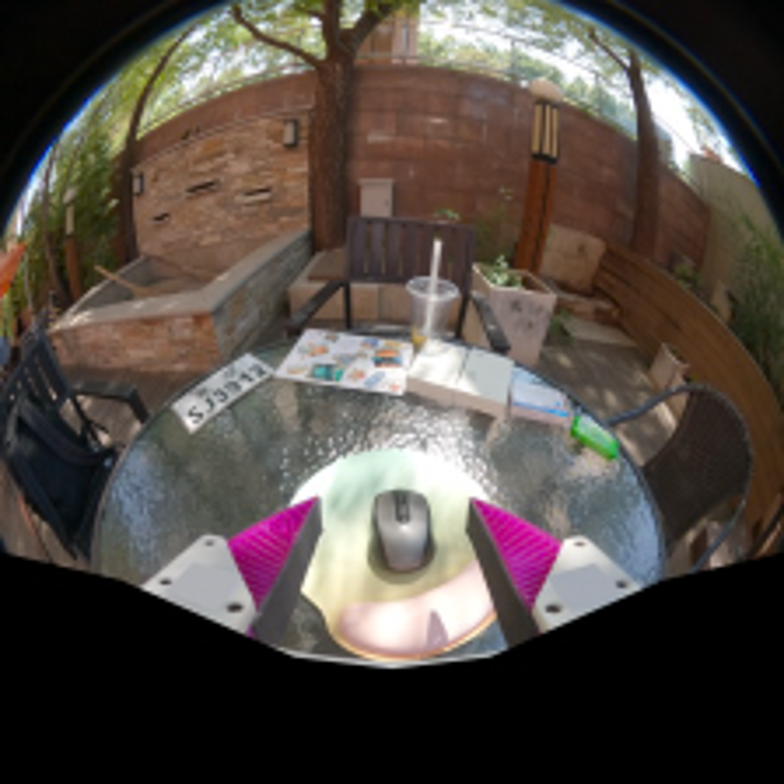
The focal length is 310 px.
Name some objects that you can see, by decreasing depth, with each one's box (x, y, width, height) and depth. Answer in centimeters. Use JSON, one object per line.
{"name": "stone planter", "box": [466, 266, 90, 102], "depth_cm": 159.2}
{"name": "black chair", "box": [287, 217, 224, 137], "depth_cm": 107.6}
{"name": "colorful magazine", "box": [276, 329, 137, 67], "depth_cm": 51.5}
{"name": "clear plastic cup", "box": [406, 276, 52, 74], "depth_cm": 49.2}
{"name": "open book", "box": [410, 340, 104, 76], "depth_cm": 45.5}
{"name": "blue and white box", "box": [508, 368, 66, 59], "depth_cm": 44.0}
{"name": "white license plate", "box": [172, 354, 101, 80], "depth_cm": 41.7}
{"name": "green plastic object", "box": [570, 416, 50, 42], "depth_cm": 38.6}
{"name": "gray computer mouse", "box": [371, 490, 59, 80], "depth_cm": 26.7}
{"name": "round mouse pad", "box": [290, 452, 204, 206], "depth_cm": 21.3}

